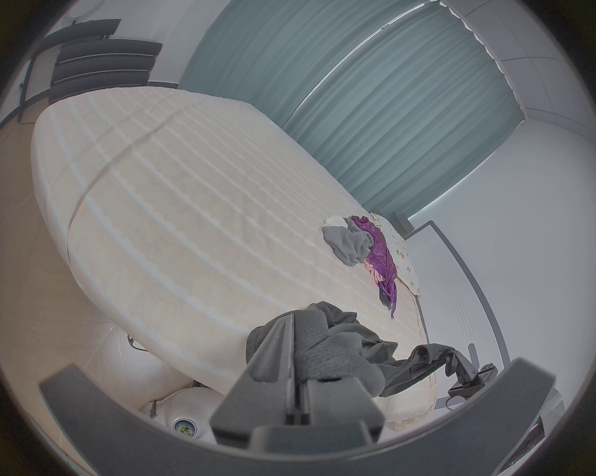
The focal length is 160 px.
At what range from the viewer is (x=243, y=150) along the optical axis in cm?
55.7

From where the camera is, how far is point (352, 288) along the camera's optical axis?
51.9 centimetres

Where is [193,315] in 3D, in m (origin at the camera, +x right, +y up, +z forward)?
(-0.154, -0.114, 0.198)

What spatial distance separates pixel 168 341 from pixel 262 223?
318 mm

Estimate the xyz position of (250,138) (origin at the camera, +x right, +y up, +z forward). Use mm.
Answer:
(-224, 477, 674)

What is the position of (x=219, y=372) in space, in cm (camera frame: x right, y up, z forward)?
(-11.3, -19.6, 17.7)

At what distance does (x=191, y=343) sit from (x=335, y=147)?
1724mm

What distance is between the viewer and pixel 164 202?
0.825 ft

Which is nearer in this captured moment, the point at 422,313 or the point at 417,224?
the point at 422,313

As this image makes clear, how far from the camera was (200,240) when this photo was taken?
0.272 metres

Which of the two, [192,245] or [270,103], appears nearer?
[192,245]

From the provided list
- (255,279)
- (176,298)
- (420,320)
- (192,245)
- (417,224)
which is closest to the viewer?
(176,298)

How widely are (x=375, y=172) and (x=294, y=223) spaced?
55.56 inches

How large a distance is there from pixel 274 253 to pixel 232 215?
0.134m

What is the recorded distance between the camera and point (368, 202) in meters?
1.692

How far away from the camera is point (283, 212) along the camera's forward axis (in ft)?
1.638

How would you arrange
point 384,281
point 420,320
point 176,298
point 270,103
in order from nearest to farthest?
point 176,298 → point 384,281 → point 420,320 → point 270,103

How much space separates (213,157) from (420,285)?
145.6 cm

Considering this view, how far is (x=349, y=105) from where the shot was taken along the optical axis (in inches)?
46.53

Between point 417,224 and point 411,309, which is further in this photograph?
point 417,224

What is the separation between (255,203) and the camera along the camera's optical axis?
1.413 ft

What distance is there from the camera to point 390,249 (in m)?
0.984

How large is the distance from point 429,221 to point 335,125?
4.298 feet
